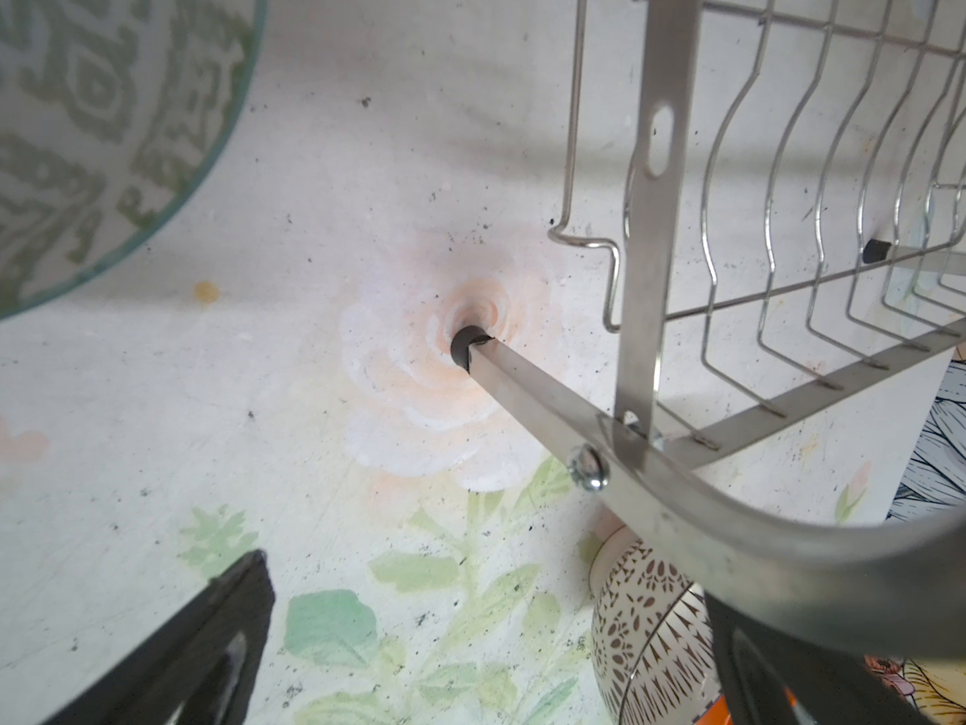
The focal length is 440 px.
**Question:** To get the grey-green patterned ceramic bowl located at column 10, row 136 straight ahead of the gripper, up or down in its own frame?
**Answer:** Up.

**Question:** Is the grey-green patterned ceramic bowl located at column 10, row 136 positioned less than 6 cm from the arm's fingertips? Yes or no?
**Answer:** No.

